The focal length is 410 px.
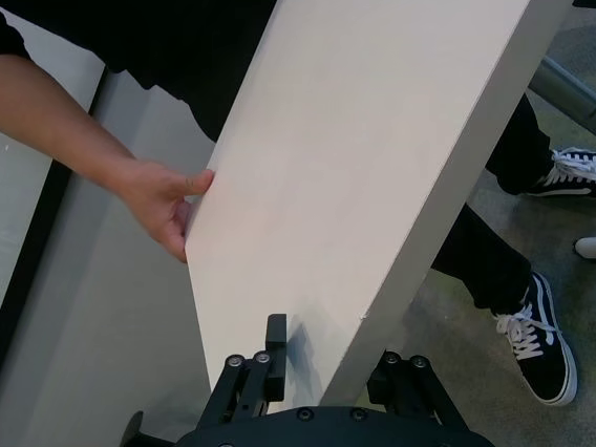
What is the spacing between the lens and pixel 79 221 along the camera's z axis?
121.1cm

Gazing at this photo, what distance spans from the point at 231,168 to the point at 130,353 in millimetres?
1220

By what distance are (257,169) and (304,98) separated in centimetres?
6.8

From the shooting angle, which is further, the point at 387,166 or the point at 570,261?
the point at 570,261

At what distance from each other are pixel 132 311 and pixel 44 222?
38.4 cm

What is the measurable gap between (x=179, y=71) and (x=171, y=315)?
3.300ft

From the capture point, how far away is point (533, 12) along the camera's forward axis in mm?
121

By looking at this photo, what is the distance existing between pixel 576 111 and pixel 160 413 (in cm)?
155.9

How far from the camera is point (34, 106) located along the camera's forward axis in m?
0.455

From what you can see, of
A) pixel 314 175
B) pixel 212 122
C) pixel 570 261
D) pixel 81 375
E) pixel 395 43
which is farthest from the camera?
pixel 81 375

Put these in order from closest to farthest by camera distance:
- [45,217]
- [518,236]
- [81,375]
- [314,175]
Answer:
[314,175] < [518,236] < [45,217] < [81,375]

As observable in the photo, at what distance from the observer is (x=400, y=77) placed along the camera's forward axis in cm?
17.2

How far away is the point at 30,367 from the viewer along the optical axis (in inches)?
50.16

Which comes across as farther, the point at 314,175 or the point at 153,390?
the point at 153,390

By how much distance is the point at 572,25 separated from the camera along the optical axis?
1.051m

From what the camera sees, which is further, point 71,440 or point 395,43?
point 71,440

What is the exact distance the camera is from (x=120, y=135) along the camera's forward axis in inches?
46.77

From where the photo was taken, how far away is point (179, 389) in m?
1.484

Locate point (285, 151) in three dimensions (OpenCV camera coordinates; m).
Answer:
(-0.008, -0.046, 0.266)

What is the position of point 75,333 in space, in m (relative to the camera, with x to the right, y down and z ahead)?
(-0.708, 0.348, 1.296)

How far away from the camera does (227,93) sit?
598mm

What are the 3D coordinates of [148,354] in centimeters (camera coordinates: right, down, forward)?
(-51.3, 44.8, 140.5)

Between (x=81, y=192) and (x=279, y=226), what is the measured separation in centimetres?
114.3
